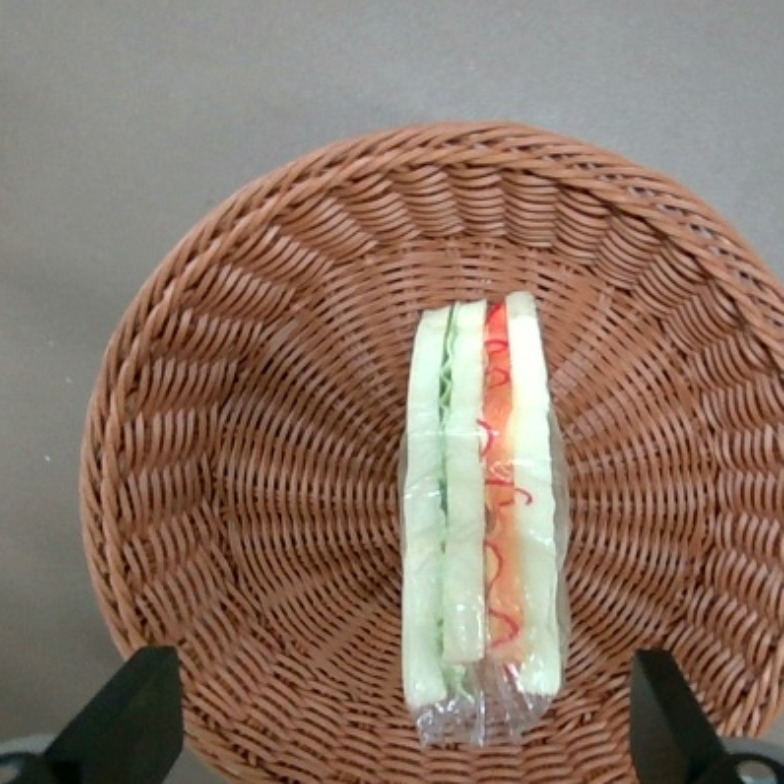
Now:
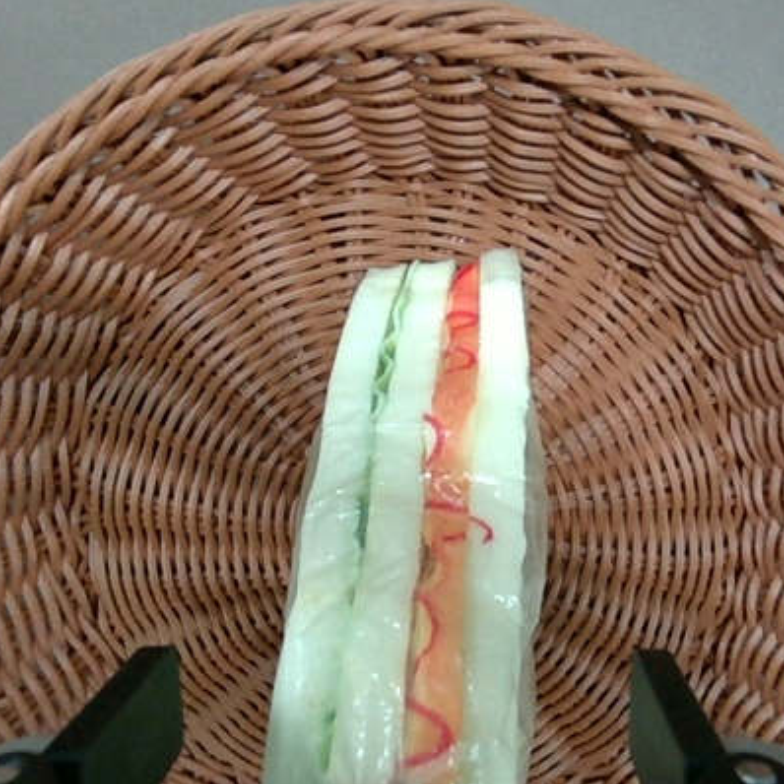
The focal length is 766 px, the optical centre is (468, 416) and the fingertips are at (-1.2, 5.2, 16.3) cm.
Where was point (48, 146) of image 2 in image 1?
[193, 249]
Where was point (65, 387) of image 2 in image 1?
[204, 414]
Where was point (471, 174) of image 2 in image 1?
[492, 231]
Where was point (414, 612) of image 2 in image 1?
[485, 553]
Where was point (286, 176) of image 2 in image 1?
[355, 245]
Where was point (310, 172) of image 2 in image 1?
[372, 240]
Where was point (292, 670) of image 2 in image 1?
[412, 596]
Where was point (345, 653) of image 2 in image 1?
[445, 581]
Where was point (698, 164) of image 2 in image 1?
[656, 225]
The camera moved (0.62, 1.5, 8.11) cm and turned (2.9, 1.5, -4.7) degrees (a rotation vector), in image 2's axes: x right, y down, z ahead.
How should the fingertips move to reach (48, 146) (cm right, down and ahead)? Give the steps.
In image 1: (193, 249)
Lens distortion: small
Corrected for the turn = (193, 249) rotated by (-2.9, -1.5, 4.7) degrees = (186, 265)
Shift in x = 186 − 48 = 138 px
Pixels from centre = 186 − 468 = -282 px
Depth = (focal length × move right − pixels from centre × move ahead) ÷ shift = (766 × 0.62 − (-282) × 8.11) ÷ 138 = (474.92 − (-2287.02)) ÷ 138 = 2761.94 ÷ 138 = 20.0 cm
Right of the camera = (x − centre x) × depth ÷ focal length = (48 − 468) × 20.0 ÷ 766 = -11.0 cm
Down from the camera = (y − centre y) × depth ÷ focal length = (146 − 416) × 20.0 ÷ 766 = -7.0 cm
Offset = (right, down, depth) − fingertips = (-11.0, -7.0, 20.0) − (-1.2, 5.2, 16.3) = (-9.8, -12.2, 3.7) cm
Would closing now pinch that exact spot? no
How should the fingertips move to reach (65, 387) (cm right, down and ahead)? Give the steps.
In image 1: (204, 414)
Lens distortion: small
Corrected for the turn = (204, 414) rotated by (-2.9, -1.5, 4.7) degrees = (181, 430)
Shift in x = 181 − 65 = 116 px
Pixels from centre = 181 − 468 = -287 px
Depth = (focal length × move right − pixels from centre × move ahead) ÷ shift = (766 × 0.62 − (-287) × 8.11) ÷ 116 = (474.92 − (-2327.57)) ÷ 116 = 2802.49 ÷ 116 = 24.2 cm
Right of the camera = (x − centre x) × depth ÷ focal length = (65 − 468) × 24.2 ÷ 766 = -12.7 cm
Down from the camera = (y − centre y) × depth ÷ focal length = (387 − 416) × 24.2 ÷ 766 = -0.9 cm
Offset = (right, down, depth) − fingertips = (-12.7, -0.9, 24.2) − (-1.2, 5.2, 16.3) = (-11.5, -6.1, 7.9) cm
Would closing now pinch that exact spot? no
